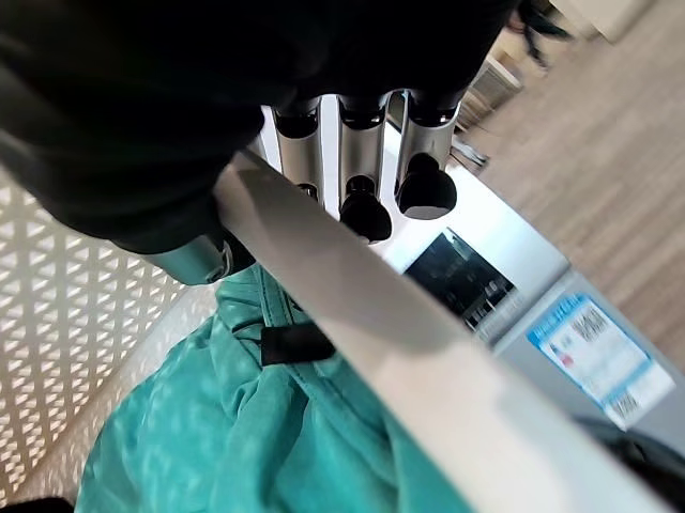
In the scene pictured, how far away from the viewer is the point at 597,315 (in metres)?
0.352

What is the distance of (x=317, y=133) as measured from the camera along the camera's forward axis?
0.126m

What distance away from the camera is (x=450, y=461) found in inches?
2.89

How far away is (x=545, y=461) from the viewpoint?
2.70 inches

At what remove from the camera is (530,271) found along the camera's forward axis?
35.1cm

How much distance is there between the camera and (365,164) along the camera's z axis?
0.136 meters

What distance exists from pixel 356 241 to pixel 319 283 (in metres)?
0.016

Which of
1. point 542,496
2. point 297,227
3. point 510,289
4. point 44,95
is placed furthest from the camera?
point 510,289

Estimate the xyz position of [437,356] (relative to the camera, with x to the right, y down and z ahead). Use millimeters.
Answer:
(26, 19, 78)

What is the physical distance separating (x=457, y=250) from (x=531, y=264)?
0.075m

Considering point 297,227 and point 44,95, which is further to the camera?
point 297,227

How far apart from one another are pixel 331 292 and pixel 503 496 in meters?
0.056

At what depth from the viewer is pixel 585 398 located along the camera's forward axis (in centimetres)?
36.2

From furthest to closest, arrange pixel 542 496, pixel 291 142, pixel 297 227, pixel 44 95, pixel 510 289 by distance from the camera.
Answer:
pixel 510 289 > pixel 291 142 > pixel 297 227 > pixel 542 496 > pixel 44 95

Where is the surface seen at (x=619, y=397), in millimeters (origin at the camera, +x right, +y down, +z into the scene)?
(313, 133, 358)

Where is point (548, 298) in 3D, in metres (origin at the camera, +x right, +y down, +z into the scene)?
(0.232, 0.027, 0.353)

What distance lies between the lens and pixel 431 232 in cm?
35.9

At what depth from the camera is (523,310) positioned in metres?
0.356

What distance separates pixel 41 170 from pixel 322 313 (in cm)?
6.0

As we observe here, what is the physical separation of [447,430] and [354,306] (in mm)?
34

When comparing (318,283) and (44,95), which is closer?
(44,95)

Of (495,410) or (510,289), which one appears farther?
(510,289)

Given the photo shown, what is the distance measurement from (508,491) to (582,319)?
36.6 centimetres
